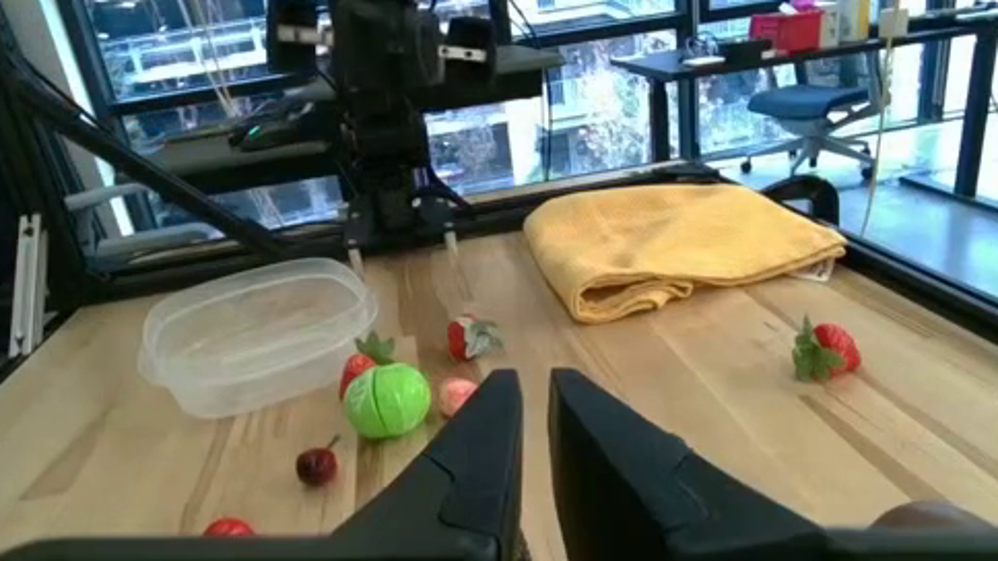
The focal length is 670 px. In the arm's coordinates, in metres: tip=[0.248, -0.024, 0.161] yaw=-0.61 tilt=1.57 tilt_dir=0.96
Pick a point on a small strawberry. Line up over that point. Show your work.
Small strawberry: at (827, 355)
Where the gripper would land: below the picture
Error right in the picture ≈ 0.184 m
Error up in the picture ≈ 0.269 m
Picture right, in the arm's axes = (cos(yaw), sin(yaw)) = (cos(-0.61), sin(-0.61)) = (0.820, -0.573)
Picture up, in the arm's axes = (-sin(yaw), cos(yaw)) = (0.573, 0.820)
Move = error right * picture right + error up * picture up = 0.184 * (0.820, -0.573) + 0.269 * (0.573, 0.820) = (0.305, 0.115) m
Target = tip + move = (0.248, -0.024) + (0.305, 0.115) = (0.553, 0.091) m
Distance to move = sqrt(0.305^2 + 0.115^2) = 0.326 m
Lined up to begin with (within 0.02 m)? 0.326 >= 0.02, so no
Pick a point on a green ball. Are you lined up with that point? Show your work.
Green ball: at (388, 394)
Where the gripper would land: below the picture
Error right in the picture ≈ -0.082 m
Error up in the picture ≈ 0.257 m
Picture right, in the arm's axes = (cos(yaw), sin(yaw)) = (cos(-0.61), sin(-0.61)) = (0.820, -0.573)
Picture up, in the arm's axes = (-sin(yaw), cos(yaw)) = (0.573, 0.820)
Move = error right * picture right + error up * picture up = -0.082 * (0.820, -0.573) + 0.257 * (0.573, 0.820) = (0.080, 0.258) m
Target = tip + move = (0.248, -0.024) + (0.080, 0.258) = (0.328, 0.234) m
Distance to move = sqrt(0.080^2 + 0.258^2) = 0.270 m
Lined up (within 0.02 m)? 0.270 >= 0.02, so no
